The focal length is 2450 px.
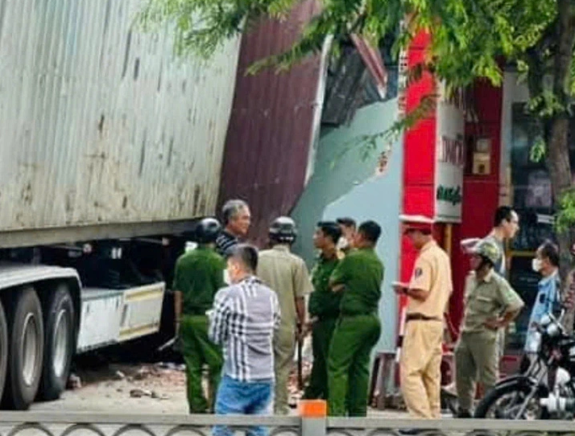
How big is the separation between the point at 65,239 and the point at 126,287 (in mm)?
3504

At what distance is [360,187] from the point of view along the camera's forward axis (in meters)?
22.0

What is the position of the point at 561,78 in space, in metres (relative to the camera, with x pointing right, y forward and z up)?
(2.01, 18.04, 1.02)

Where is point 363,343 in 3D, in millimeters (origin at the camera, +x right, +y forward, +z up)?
(565, 18227, -935)

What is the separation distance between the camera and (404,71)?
69.2ft

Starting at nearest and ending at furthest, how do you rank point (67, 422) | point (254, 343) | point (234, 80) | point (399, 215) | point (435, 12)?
point (67, 422) < point (254, 343) < point (435, 12) < point (399, 215) < point (234, 80)

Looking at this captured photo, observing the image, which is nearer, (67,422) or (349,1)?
(67,422)

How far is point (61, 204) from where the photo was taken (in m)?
20.0

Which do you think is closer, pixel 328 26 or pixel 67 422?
pixel 67 422

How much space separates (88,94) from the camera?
66.1ft

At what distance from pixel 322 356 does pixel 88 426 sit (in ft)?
30.8

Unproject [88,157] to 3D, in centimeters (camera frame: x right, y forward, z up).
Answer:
(-166, 2049, 51)

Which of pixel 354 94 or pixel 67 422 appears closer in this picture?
pixel 67 422

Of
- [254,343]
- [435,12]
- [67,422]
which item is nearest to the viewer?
[67,422]

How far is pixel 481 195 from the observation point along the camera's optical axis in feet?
76.4

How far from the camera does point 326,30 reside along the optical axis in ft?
57.6

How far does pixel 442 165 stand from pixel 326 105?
514 cm

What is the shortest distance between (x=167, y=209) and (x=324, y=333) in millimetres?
5310

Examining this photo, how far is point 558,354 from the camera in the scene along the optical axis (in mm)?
17254

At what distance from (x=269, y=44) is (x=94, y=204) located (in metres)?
4.90

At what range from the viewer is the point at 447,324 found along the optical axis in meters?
20.8

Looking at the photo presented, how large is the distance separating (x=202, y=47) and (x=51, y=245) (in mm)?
3040

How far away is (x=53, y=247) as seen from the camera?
21.5 meters
